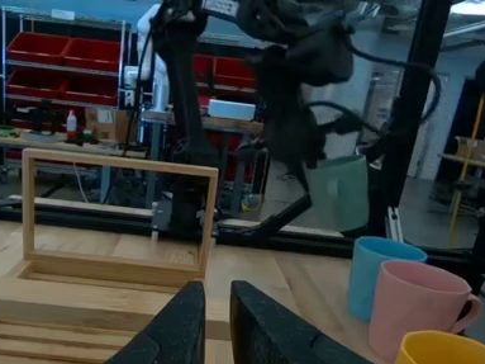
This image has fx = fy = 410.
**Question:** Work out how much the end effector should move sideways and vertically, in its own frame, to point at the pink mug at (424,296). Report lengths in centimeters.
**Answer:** The in-plane displacement from the gripper axis to the pink mug at (424,296) amounts to 23 cm to the right and 15 cm down.

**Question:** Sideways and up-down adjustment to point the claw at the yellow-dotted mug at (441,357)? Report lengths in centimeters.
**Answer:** Correction is 19 cm to the right and 15 cm down.

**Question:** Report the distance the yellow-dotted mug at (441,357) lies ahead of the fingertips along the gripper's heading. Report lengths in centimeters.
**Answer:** About 17 cm.

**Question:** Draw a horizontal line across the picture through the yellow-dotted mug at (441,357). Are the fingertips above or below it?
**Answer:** In the picture, the fingertips are above the yellow-dotted mug at (441,357).

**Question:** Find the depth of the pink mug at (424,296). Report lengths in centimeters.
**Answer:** I'd say 42 cm.

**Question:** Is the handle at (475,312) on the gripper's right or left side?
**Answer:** Confirmed: right.

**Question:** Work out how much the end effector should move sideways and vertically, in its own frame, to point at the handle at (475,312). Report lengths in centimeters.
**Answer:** The alignment correction needed for the handle at (475,312) in the gripper frame is 29 cm to the right and 17 cm down.

